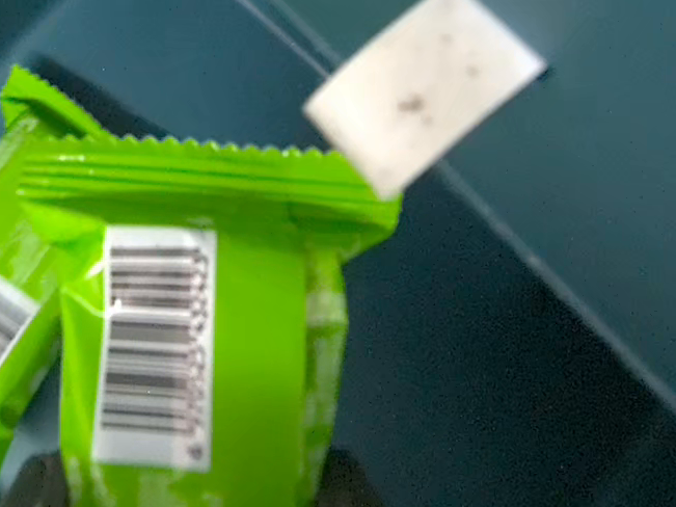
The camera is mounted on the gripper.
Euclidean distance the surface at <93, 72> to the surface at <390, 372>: 4.0 inches
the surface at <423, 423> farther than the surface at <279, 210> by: 3.6 inches
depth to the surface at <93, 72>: 6.8 inches
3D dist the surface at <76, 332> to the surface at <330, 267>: 1.3 inches
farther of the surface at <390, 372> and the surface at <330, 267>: The surface at <390, 372>
